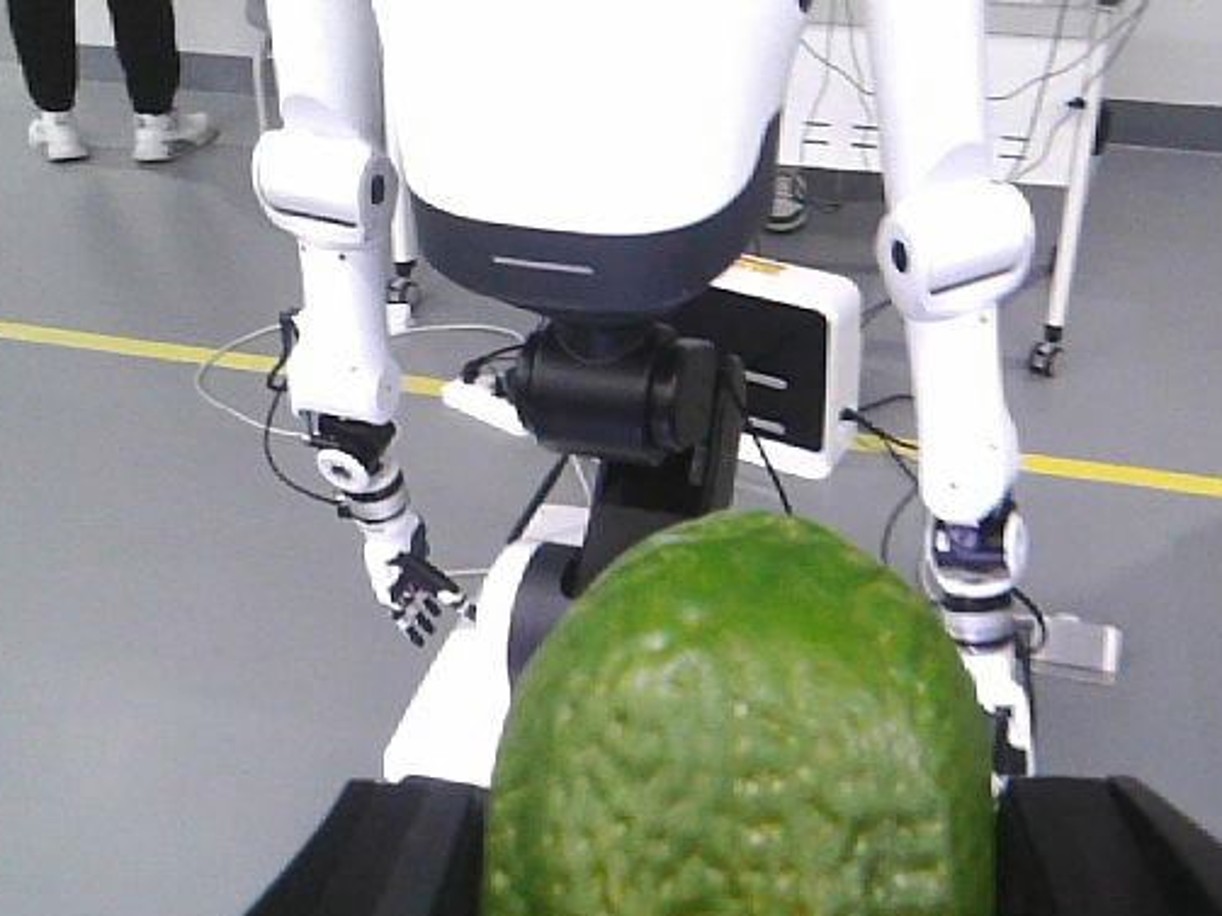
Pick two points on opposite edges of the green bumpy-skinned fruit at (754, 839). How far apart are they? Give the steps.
Actual size ≈ 4.6 cm
Edges: (487, 839), (992, 839)
Apparent size = 992 - 487 = 505 px
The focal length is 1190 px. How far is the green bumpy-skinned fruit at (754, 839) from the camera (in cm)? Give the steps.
Depth = focal length * actual size / apparent size = 1190 * 4.6 / 505 = 10.8 cm
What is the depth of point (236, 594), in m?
1.892
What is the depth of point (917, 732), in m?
0.107
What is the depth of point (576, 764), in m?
0.106
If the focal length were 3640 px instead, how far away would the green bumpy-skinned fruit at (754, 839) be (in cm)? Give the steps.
Depth = focal length * actual size / apparent size = 3640 * 4.6 / 505 = 33.2 cm
